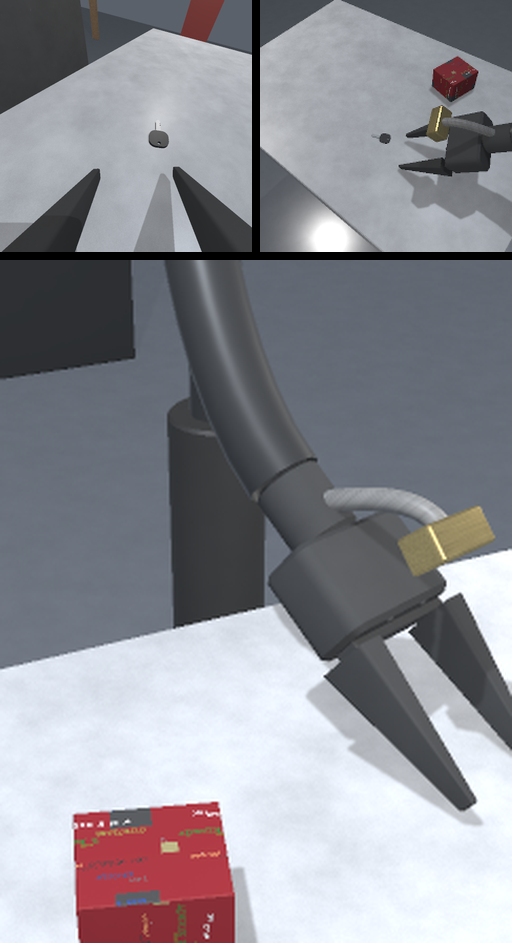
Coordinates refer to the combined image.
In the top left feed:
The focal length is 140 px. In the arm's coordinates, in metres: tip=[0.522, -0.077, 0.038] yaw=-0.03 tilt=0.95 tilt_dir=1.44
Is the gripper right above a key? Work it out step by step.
Key: at (158, 137)
Going straight down, the gripper lands at: (135, 177)
Error right in the picture ~ 0.030 m
Error up in the picture ~ 0.048 m
Picture right, in the arm's axes = (cos(yaw), sin(yaw)) = (cos(-0.03), sin(-0.03)) = (1.000, -0.030)
Picture up, in the arm's axes = (-sin(yaw), cos(yaw)) = (0.030, 1.000)
Move = error right * picture right + error up * picture up = 0.030 * (1.000, -0.030) + 0.048 * (0.030, 1.000) = (0.031, 0.047) m
New position = tip + move = (0.522, -0.077) + (0.031, 0.047) = (0.553, -0.030) m
Length of the move = sqrt(0.031**2 + 0.047**2) = 0.056 m
Lined up (within 0.02 m)? 0.056 >= 0.02, so no
